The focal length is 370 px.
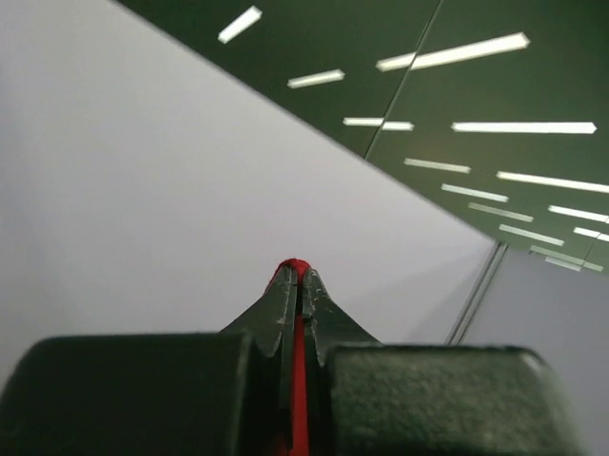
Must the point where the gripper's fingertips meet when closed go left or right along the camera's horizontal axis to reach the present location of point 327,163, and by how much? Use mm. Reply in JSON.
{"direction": "right", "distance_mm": 44}

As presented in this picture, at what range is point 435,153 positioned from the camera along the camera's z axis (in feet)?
10.319

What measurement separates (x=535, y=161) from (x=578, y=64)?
738mm

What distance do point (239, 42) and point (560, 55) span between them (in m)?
2.238

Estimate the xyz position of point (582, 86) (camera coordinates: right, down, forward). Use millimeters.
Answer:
(2068, -1081, 2739)

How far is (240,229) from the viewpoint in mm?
682

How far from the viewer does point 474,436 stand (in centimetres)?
2.9

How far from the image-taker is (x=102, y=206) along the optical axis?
1.889 ft

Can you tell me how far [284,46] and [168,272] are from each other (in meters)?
2.104

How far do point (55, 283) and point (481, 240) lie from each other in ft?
3.114

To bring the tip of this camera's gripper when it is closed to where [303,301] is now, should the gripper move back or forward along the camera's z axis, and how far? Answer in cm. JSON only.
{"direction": "back", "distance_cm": 4.1}

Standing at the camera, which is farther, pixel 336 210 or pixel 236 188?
pixel 336 210

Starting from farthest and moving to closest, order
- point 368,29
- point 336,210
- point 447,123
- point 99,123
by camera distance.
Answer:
point 447,123 → point 368,29 → point 336,210 → point 99,123

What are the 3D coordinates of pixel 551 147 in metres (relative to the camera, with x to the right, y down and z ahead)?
(1.911, -0.653, 2.857)

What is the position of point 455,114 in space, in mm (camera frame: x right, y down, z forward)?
(1127, -884, 2783)

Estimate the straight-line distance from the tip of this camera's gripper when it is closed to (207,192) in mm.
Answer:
525

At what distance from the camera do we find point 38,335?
584 millimetres

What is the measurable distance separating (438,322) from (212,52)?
2083 millimetres

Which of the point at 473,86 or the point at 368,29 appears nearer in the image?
the point at 368,29

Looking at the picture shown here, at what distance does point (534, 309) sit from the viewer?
2.950ft

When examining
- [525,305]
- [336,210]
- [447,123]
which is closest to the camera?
[336,210]

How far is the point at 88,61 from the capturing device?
522 mm

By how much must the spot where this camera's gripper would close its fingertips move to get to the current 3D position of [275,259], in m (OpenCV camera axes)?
(-0.058, 0.036, 0.580)

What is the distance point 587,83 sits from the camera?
8.975 feet

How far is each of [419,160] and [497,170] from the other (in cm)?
65.4

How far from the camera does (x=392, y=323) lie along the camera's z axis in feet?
3.004

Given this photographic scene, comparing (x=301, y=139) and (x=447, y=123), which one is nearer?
(x=301, y=139)
